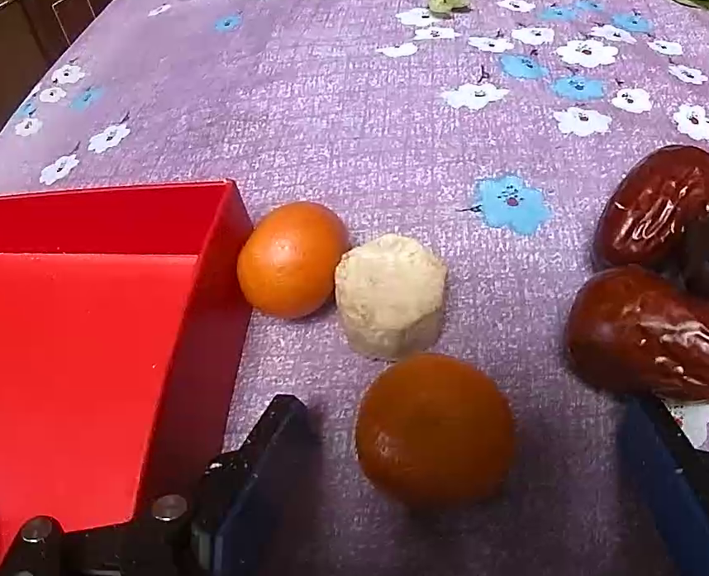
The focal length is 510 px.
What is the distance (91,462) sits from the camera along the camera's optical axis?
0.433 ft

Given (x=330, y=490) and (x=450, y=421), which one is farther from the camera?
(x=330, y=490)

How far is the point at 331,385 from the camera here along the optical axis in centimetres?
13.6

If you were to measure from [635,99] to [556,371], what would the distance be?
0.130 meters

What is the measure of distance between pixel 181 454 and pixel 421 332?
6.7 cm

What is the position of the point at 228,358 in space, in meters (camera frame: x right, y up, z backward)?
(-0.036, -0.019, -0.138)

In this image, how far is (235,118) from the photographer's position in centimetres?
22.0

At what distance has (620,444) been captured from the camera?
0.106 m

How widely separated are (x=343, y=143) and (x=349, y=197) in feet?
0.100

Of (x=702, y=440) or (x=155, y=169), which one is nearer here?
(x=702, y=440)

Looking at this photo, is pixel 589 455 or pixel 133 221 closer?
pixel 589 455

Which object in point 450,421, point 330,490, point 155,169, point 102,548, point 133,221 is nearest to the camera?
point 102,548

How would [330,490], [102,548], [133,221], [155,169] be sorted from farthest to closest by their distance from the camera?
[155,169]
[133,221]
[330,490]
[102,548]

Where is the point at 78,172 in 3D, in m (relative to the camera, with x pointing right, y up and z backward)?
(-0.146, 0.056, -0.231)

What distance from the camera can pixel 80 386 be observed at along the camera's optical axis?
0.147 m

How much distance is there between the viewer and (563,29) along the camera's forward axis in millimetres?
216

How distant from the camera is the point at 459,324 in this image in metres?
0.137

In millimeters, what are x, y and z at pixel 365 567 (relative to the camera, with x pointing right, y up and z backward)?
(0, -65, -106)

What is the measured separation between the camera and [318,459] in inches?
4.89

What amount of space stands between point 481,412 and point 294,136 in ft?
0.472

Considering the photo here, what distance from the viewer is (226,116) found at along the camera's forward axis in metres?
0.222

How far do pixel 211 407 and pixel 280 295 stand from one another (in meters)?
0.035

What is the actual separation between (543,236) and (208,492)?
0.385 feet
